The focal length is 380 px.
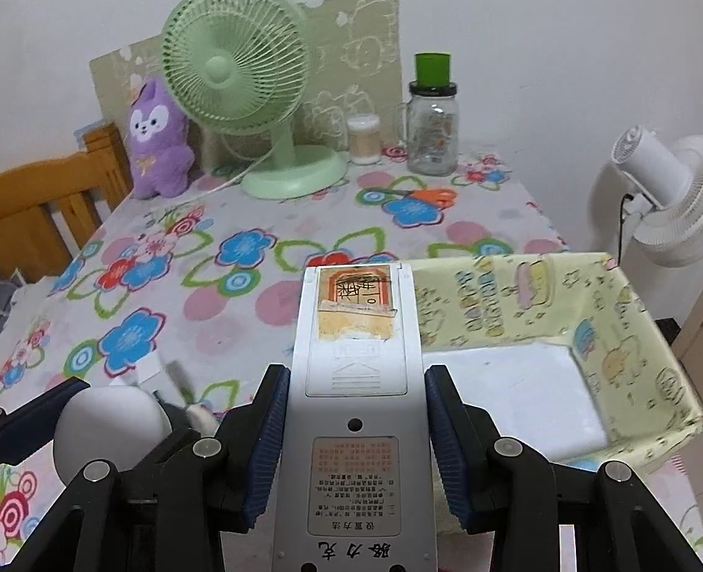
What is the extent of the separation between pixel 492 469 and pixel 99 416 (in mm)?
130

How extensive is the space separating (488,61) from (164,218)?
61.4 centimetres

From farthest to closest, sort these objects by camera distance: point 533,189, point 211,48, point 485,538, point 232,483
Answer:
point 533,189 → point 211,48 → point 485,538 → point 232,483

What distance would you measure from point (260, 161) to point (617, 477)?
1.957 feet

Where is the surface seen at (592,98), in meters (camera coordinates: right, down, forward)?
(0.479, -0.372, 0.574)

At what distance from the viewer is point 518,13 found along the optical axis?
48.6 centimetres

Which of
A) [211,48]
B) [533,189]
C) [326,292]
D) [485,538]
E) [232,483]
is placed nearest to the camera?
[232,483]

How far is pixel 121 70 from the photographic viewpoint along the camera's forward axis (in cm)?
54.0

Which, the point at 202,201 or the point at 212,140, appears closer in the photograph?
the point at 202,201

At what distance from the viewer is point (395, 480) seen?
9.3 cm

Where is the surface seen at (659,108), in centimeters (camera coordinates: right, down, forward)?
(67.8, -38.8, 55.5)

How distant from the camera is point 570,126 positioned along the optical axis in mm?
620

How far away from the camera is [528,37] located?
0.514m

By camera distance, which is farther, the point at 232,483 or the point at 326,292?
the point at 326,292

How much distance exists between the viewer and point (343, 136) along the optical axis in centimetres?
65.9

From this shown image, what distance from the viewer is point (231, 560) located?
0.192 m

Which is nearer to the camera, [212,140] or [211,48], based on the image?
[211,48]

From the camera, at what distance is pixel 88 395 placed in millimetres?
116

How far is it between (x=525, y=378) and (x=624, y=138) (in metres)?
0.582

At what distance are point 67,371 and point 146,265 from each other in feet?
0.596

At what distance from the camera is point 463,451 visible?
7.8 centimetres

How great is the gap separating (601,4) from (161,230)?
87.8 centimetres

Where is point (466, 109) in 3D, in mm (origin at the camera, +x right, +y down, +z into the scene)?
(209, -322, 617)
